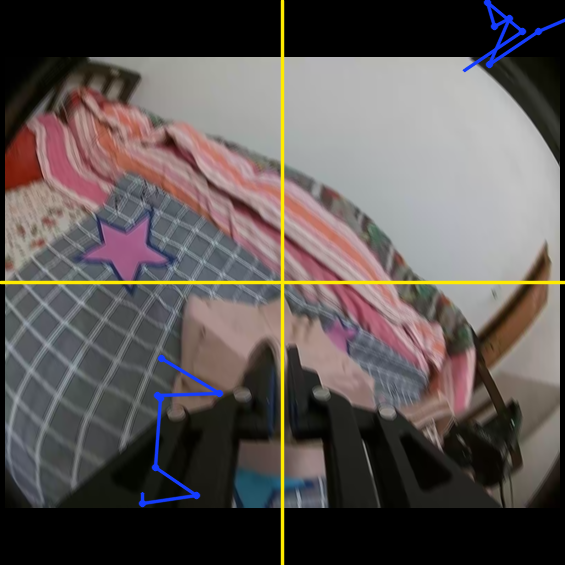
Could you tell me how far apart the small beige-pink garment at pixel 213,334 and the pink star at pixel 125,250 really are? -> 215mm
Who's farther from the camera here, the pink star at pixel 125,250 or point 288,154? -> point 288,154
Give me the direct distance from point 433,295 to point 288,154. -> 683mm
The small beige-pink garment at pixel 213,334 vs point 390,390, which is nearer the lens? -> the small beige-pink garment at pixel 213,334
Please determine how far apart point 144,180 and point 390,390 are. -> 777mm
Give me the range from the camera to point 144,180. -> 313mm
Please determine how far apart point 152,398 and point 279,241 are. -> 350mm
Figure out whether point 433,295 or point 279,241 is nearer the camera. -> point 279,241
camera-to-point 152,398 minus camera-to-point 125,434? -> 50mm
